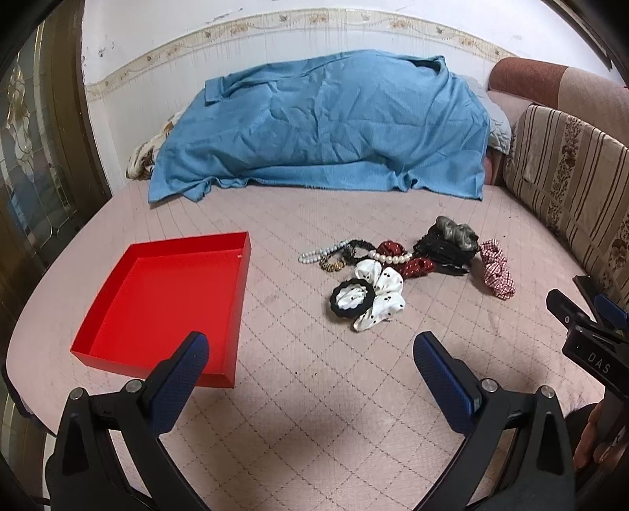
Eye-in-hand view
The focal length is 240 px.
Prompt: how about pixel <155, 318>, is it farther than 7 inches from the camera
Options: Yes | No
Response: Yes

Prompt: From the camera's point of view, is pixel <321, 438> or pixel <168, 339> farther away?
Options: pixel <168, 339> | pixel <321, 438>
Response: pixel <168, 339>

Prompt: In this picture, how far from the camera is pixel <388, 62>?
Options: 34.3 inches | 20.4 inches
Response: 20.4 inches

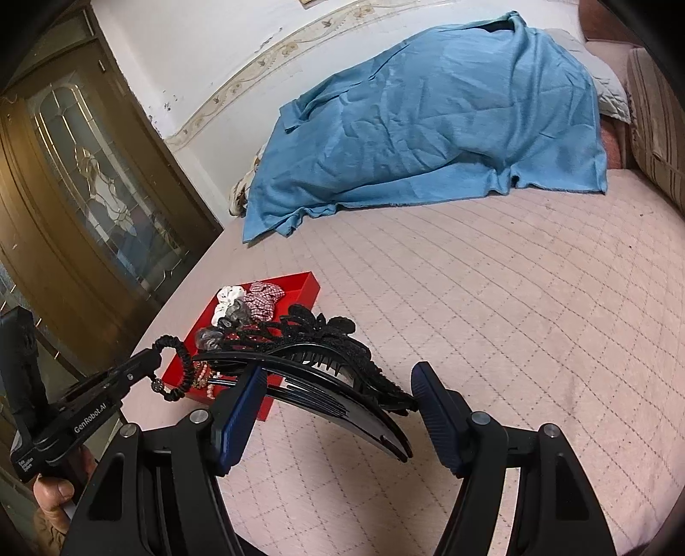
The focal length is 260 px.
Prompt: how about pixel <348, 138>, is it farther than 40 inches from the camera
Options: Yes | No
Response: No

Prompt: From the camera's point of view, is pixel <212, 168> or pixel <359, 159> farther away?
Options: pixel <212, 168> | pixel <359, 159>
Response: pixel <212, 168>

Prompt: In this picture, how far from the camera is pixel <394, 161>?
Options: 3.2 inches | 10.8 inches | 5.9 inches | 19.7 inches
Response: 19.7 inches

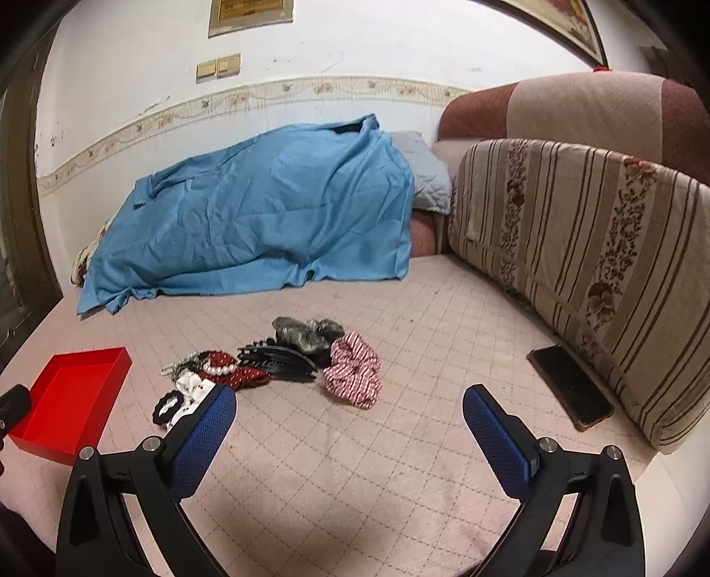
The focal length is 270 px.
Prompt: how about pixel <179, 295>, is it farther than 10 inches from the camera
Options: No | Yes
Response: Yes

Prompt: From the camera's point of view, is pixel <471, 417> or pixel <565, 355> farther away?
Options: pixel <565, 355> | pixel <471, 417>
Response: pixel <565, 355>

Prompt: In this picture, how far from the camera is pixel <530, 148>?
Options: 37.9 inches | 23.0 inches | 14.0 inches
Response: 14.0 inches

